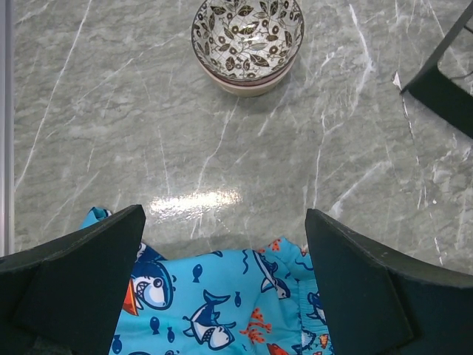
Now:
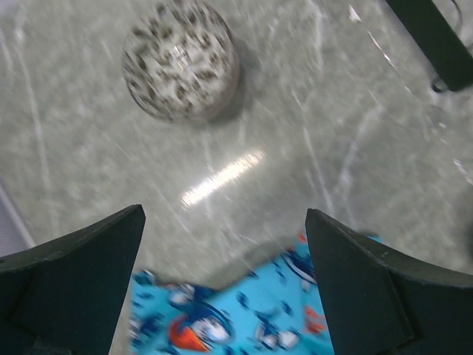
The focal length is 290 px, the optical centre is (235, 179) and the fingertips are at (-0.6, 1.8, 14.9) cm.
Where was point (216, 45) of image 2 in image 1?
[281, 42]
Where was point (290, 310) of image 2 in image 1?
[240, 305]
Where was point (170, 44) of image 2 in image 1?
[242, 22]
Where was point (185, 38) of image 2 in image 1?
[257, 24]
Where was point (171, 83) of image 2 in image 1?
[226, 53]
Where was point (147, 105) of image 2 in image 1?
[200, 52]
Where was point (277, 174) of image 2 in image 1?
[278, 178]
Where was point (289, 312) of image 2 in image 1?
[238, 306]
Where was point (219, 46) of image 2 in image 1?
[284, 44]
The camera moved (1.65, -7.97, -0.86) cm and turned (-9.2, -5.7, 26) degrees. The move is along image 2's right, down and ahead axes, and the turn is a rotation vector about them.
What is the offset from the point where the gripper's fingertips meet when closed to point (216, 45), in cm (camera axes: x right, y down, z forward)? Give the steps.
Same point in image 1: (281, 42)
Lens distortion: small
Without the rotation = (281, 42) rotated by (9.2, 5.7, -26) degrees = (232, -35)
Parallax in y = -35 - 45 = -80 px
Pixels from centre = -35 - 179 = -214 px
Depth = (focal length · move down - pixels from centre · move ahead) / parallax = (290 · (-7.97) - (-214) · (-0.86)) / (-80) = (-2311.3 - 184.04) / (-80) = -2495.34 / (-80) = 31.2 cm
Right of the camera = (x - centre x) · depth / focal length = (216 - 235) · 31.2 / 290 = -2.0 cm
Down from the camera = (y - centre y) · depth / focal length = (45 - 179) · 31.2 / 290 = -14.4 cm
From the fingertips = (right, down, depth) - fingertips = (-2.0, -14.4, 31.2) - (-0.6, 1.8, 14.9) = (-1.4, -16.2, 16.3) cm
If I closed now, would that point be between the fingertips? no
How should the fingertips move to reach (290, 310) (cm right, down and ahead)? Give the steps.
Same point in image 1: (240, 305)
Lens distortion: small
Without the rotation = (240, 305) rotated by (9.2, 5.7, -26) degrees = (310, 235)
Parallax in y = 235 - 310 = -75 px
Pixels from centre = 235 - 179 = 56 px
Depth = (focal length · move down - pixels from centre · move ahead) / parallax = (290 · (-7.97) - 56 · (-0.86)) / (-75) = (-2311.3 - (-48.16)) / (-75) = -2263.14 / (-75) = 30.2 cm
Right of the camera ≈ 5.7 cm
Down from the camera ≈ 13.8 cm
From the fingertips = (right, down, depth) - fingertips = (5.7, 13.8, 30.2) - (-0.6, 1.8, 14.9) = (6.3, 12.0, 15.3) cm
If I closed now, would that point be between the fingertips? no
